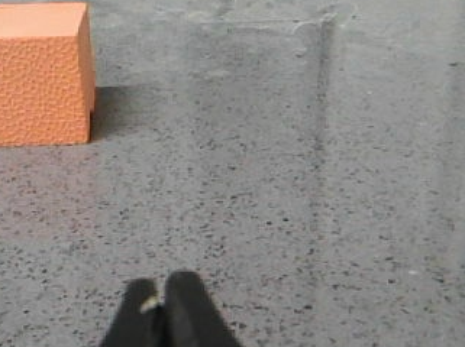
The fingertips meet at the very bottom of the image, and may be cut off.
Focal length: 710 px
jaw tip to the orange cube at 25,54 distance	25.4 cm.
